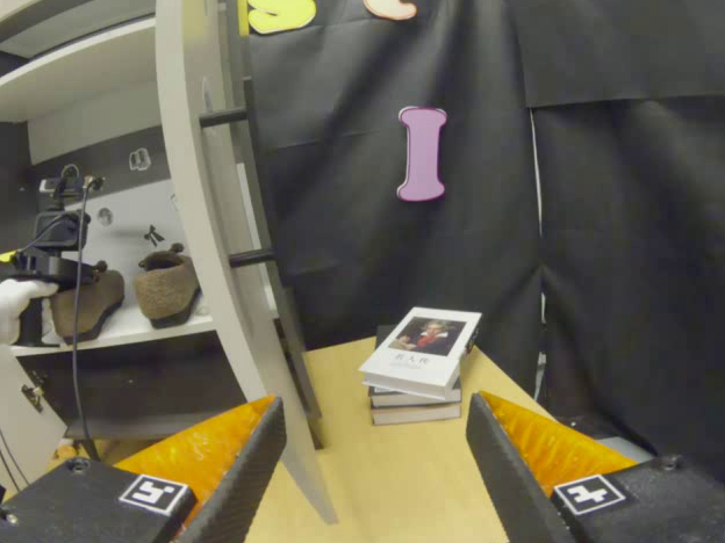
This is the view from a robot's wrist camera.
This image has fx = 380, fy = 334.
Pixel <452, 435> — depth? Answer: 0.575m
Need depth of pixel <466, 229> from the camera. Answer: 1.084m
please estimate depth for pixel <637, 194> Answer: 0.720m
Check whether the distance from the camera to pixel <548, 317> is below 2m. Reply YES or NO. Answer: YES
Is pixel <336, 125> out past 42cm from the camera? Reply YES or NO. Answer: YES
